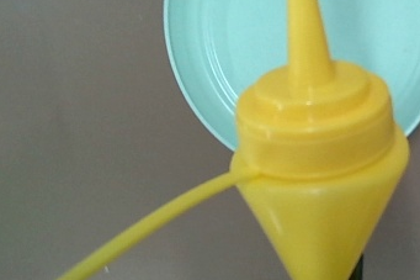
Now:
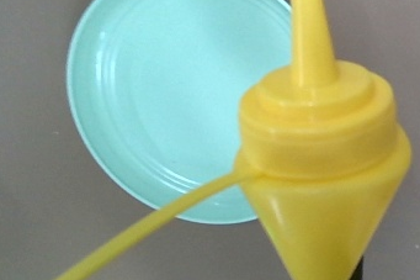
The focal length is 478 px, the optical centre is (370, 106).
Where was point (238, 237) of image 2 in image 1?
hidden
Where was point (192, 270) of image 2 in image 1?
[215, 213]
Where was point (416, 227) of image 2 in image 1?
out of view
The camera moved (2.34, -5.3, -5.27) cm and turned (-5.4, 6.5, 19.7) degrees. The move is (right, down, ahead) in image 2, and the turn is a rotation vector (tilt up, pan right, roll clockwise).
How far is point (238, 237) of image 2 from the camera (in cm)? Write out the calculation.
Same point in image 1: hidden, so can't triangulate
Estimated depth ≈ 41.2 cm
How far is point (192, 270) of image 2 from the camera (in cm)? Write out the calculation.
Same point in image 1: (215, 213)
Lens distortion: small
Without the rotation = (215, 213) rotated by (5.4, -6.5, -19.7) degrees = (197, 226)
Shift in y = 226 - 270 = -44 px
Pixels from centre = 226 - 106 = 120 px
Depth = (focal length × move down - pixels from centre × move ahead) / shift = (478 × (-5.3) - 120 × (-5.27)) / (-44) = (-2533.4 - (-632.4)) / (-44) = -1901 / (-44) = 43.2 cm
